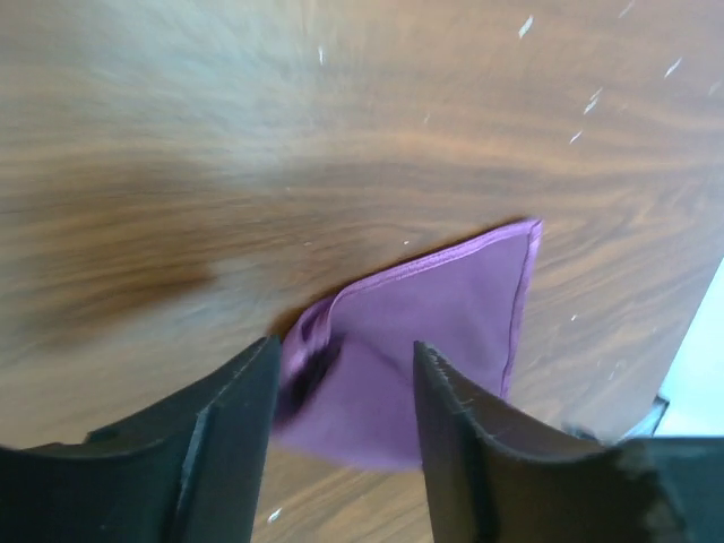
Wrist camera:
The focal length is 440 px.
The range from the camera to the point at (563,177) is 27 cm.
Out of the point at (273,55) and the point at (619,306), closest to the camera is the point at (273,55).
The photo places the point at (84,279) at a depth of 14 cm.
Seen from the camera, the point at (329,447) lies at a depth of 21 cm.
For the point at (127,459) versus the point at (315,206), the deeper object is the point at (315,206).
